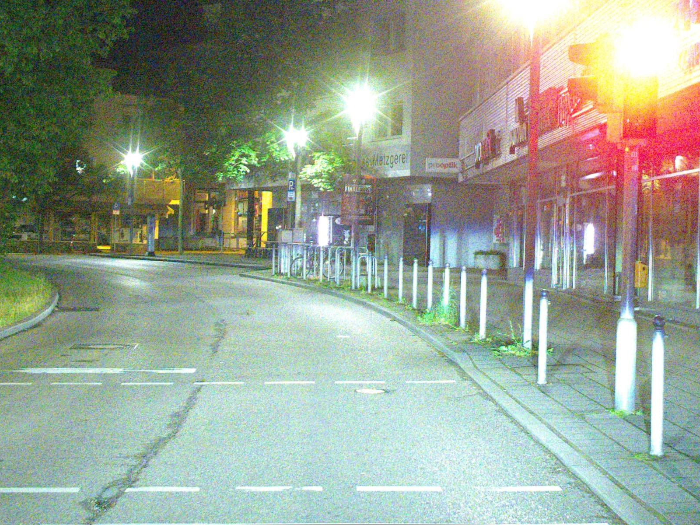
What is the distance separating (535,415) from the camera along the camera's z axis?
484 inches

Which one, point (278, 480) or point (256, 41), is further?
point (256, 41)

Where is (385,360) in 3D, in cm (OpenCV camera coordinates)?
(41, 114, 1762)

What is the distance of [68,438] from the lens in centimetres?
1099

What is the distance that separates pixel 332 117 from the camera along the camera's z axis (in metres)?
53.9

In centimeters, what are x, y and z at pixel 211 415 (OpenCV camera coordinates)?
(-114, 126, 1244)

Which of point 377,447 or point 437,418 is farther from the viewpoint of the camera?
point 437,418

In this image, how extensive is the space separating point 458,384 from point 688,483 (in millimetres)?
6072

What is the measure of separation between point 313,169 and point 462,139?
5821 millimetres

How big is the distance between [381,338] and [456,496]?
482 inches

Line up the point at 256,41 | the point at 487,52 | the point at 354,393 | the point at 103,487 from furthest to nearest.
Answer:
the point at 256,41 → the point at 487,52 → the point at 354,393 → the point at 103,487

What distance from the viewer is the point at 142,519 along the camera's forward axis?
7890 millimetres

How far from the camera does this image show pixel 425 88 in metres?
53.4

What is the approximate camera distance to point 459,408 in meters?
12.9

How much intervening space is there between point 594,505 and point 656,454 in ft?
5.76

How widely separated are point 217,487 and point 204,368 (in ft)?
25.6

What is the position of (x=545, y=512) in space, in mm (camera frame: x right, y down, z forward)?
(1076, 1370, 8245)

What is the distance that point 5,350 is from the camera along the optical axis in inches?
726

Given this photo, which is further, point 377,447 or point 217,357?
point 217,357

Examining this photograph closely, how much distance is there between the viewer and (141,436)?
11.1 meters

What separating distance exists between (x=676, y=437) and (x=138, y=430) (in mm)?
4042

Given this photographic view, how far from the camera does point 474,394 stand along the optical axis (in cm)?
1404

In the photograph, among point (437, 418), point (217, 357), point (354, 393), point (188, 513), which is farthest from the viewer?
point (217, 357)
